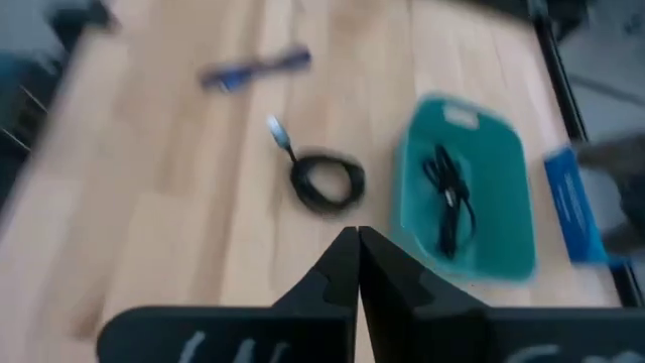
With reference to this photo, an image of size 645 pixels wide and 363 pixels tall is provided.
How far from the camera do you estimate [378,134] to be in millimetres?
428

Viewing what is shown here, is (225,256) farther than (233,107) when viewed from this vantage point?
No

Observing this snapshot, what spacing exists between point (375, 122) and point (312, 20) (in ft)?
0.59

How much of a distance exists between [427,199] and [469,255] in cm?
8.2

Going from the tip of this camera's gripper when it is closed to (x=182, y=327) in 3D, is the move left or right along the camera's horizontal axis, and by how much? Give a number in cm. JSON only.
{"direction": "left", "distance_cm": 2.6}

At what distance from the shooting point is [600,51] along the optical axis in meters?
2.47

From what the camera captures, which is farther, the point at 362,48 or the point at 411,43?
the point at 411,43

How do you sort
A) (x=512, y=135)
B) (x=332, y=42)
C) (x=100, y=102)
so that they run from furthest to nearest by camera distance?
(x=332, y=42), (x=512, y=135), (x=100, y=102)

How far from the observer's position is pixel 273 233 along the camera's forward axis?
33.4 centimetres

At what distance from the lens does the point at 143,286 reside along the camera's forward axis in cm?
28.2

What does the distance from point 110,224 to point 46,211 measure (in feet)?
0.17

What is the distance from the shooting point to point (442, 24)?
566 millimetres

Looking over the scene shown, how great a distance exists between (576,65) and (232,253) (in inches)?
113.16

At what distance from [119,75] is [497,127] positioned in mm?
439

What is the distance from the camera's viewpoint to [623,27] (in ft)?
8.97

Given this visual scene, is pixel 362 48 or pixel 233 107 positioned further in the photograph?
pixel 362 48

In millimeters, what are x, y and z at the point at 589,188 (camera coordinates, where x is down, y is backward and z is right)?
(6, -447, 366)

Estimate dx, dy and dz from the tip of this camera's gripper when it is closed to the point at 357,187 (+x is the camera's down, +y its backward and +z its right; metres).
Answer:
(-0.015, -0.259, 0.027)

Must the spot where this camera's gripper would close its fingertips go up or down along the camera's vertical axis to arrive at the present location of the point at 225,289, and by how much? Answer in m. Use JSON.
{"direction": "down", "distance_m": 0.079}

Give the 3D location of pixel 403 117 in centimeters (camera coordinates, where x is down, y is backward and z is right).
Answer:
(-9.2, -45.2, 11.0)

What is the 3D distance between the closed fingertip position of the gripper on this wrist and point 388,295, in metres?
0.04

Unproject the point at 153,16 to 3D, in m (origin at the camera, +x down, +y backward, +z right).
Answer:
(-0.202, -0.393, -0.205)

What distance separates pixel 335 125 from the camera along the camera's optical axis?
0.41 metres

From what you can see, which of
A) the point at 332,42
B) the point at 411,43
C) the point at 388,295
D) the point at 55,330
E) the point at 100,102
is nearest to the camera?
the point at 388,295

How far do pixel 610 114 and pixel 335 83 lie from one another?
261.2 cm

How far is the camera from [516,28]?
2.079ft

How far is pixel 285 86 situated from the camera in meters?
0.41
